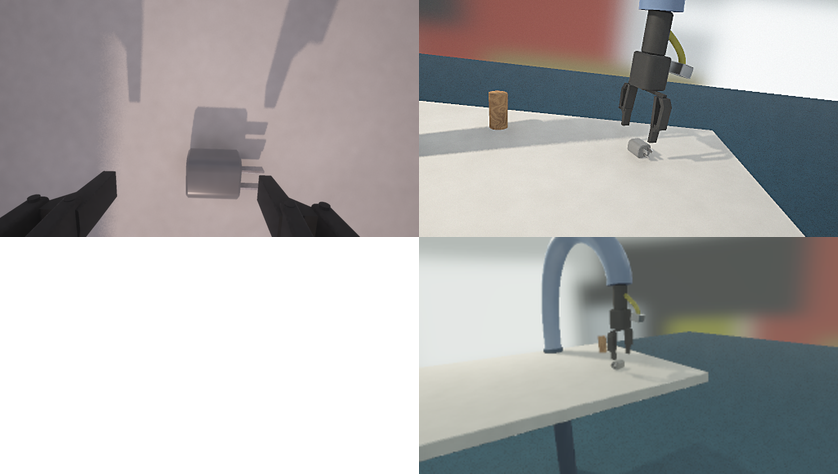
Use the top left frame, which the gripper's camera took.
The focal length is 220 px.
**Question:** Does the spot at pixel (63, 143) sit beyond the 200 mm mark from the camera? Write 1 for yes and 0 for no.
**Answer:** 0

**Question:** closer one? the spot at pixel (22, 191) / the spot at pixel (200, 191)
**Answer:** the spot at pixel (200, 191)

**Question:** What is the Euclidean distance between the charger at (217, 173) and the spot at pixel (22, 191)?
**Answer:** 157 mm

